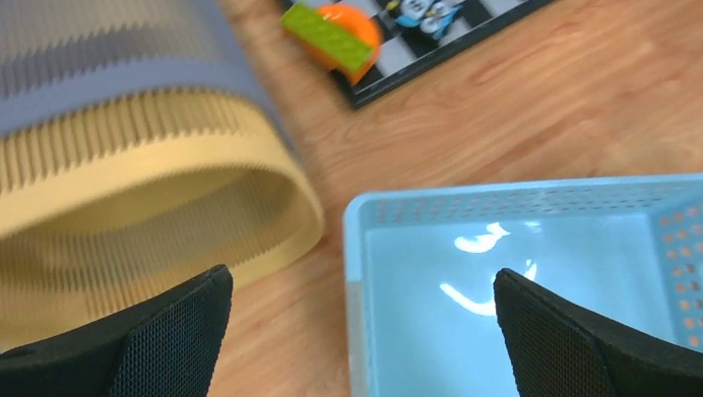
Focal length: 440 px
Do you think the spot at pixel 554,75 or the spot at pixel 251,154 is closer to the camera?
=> The spot at pixel 251,154 is closer.
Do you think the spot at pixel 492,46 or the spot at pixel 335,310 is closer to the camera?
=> The spot at pixel 335,310 is closer.
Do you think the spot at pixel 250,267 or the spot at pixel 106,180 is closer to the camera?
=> The spot at pixel 106,180 is closer.
